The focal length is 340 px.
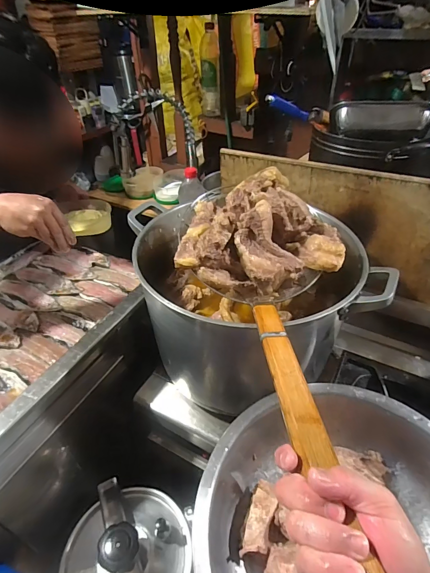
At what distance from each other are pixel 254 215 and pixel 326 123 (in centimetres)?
42.2

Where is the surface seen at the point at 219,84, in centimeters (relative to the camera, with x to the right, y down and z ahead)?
(1.5, -71.4, 120.9)

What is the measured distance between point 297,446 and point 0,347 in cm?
78.0

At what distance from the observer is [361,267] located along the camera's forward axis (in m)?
0.631

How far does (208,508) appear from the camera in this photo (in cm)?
51.8

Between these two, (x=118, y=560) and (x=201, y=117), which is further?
(x=201, y=117)

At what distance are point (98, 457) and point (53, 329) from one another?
328mm

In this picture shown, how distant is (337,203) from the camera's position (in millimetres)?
812

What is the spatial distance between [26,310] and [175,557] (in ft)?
2.224

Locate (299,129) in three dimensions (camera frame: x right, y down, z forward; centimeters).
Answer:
(27.4, -50.8, 110.6)

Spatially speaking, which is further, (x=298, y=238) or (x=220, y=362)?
(x=220, y=362)

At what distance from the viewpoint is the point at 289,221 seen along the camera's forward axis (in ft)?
1.959

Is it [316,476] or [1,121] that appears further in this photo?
[1,121]

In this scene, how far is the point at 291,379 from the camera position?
37.7cm

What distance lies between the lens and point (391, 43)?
101.5 centimetres

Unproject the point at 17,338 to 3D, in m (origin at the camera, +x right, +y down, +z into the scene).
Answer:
(-0.484, 0.127, 0.838)

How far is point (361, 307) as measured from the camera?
0.562 metres

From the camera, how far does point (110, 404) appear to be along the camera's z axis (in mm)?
850

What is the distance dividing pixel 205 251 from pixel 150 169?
1161 mm

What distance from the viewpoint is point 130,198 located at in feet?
4.520

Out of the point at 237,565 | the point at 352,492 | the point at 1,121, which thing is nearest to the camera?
the point at 352,492

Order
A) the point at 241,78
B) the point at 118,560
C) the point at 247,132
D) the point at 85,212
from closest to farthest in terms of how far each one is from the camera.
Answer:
the point at 118,560, the point at 85,212, the point at 247,132, the point at 241,78

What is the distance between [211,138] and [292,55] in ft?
1.372
